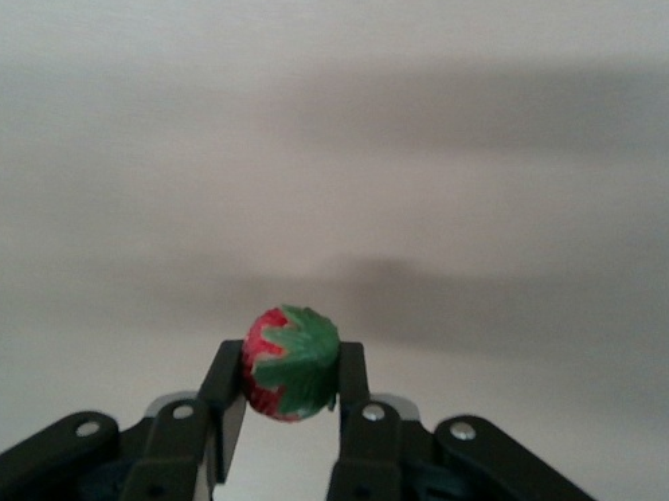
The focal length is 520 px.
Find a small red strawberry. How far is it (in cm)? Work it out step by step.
Pixel: (290, 348)
Endpoints: (286, 421), (293, 307)
Size in pixels = √((293 - 286)² + (421 - 307)²) = 114 px
Real size ≈ 3.2 cm
Distance = focal length · real size / size in pixels = 520 · 3.2 / 114 = 14.6 cm
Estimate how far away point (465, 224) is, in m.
0.200
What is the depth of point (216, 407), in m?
0.123
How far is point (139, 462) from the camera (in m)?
0.092
